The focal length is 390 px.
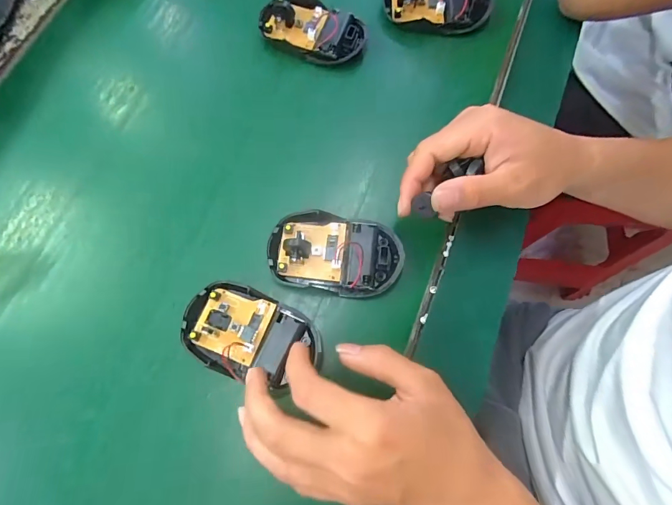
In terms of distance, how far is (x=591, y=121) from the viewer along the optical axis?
0.486m

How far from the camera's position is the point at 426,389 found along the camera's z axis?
8.92 inches

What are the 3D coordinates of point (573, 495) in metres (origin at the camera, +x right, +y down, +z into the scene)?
(0.193, 0.197, 0.317)

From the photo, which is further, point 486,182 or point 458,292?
point 458,292

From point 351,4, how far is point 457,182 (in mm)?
642

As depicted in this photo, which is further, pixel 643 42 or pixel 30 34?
pixel 643 42

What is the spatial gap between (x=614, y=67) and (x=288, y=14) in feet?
1.511

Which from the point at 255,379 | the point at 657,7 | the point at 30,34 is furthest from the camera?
the point at 30,34

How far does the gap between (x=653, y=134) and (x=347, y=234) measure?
47.4 cm

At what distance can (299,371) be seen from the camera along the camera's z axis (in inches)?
8.65

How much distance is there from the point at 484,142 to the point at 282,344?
185mm

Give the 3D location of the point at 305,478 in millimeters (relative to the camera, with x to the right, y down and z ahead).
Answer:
(-17, 123, 212)

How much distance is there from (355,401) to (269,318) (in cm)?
9.2

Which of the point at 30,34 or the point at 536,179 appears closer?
the point at 536,179

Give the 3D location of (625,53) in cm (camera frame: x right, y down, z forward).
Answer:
(38.9, -26.6, 52.8)

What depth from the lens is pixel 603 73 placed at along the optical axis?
0.536 metres

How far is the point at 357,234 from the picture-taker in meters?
0.292

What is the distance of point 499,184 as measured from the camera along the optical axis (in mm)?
247

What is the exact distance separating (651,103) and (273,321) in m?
0.551

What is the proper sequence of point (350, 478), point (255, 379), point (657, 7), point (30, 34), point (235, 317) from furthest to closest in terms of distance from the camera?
point (30, 34) > point (657, 7) > point (235, 317) > point (255, 379) > point (350, 478)

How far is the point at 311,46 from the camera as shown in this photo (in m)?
0.347

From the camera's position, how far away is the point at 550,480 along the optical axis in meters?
0.331

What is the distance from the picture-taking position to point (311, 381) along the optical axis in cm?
21.4
